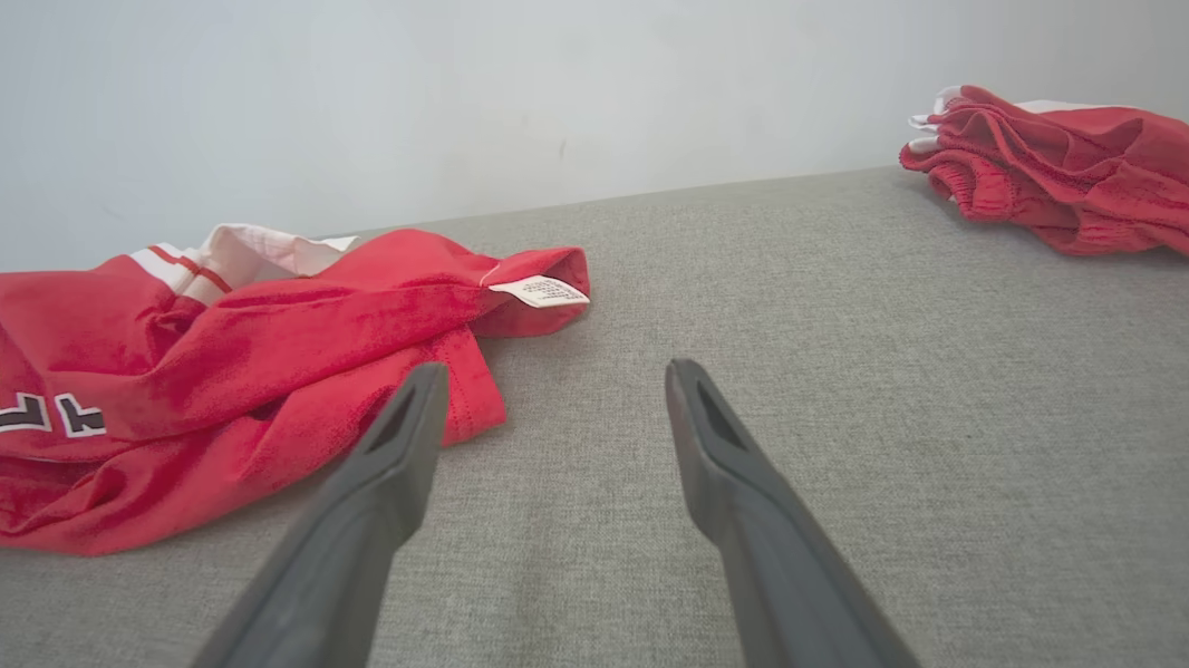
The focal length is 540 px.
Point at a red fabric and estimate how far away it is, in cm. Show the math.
Pixel: (1108, 177)
Endpoints: (1088, 254), (1109, 107)
Size in pixels = sqrt((1109 - 1088)**2 + (254 - 107)**2) = 148 px
Actual size ~ 6.7 cm
Depth = focal length * actual size / size in pixels = 540 * 6.7 / 148 = 24.4 cm
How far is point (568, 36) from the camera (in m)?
0.49
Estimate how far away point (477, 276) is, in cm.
22.6
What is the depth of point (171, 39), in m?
0.54
